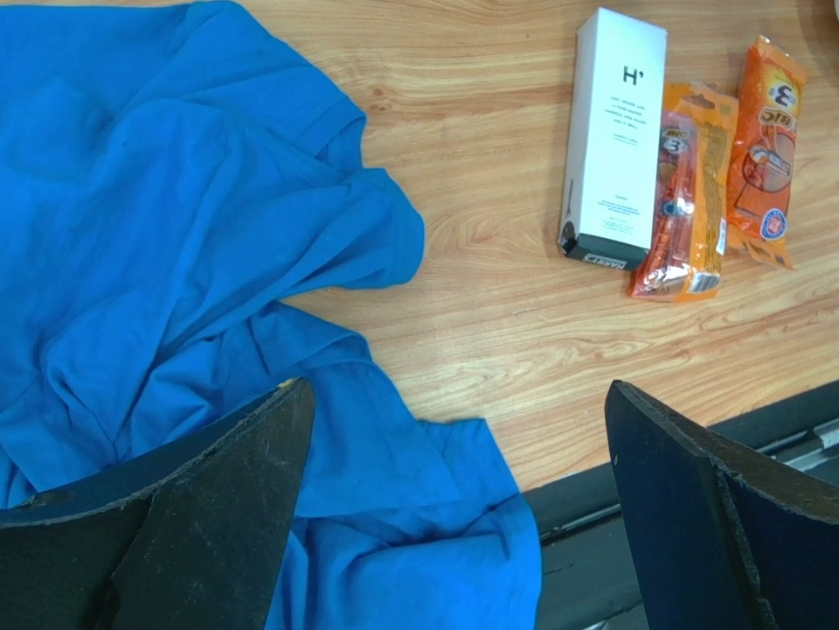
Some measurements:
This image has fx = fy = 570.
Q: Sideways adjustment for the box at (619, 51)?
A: 10.7 cm to the right.
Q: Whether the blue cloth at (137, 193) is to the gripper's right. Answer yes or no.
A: No.
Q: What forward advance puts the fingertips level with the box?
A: 31.4 cm.
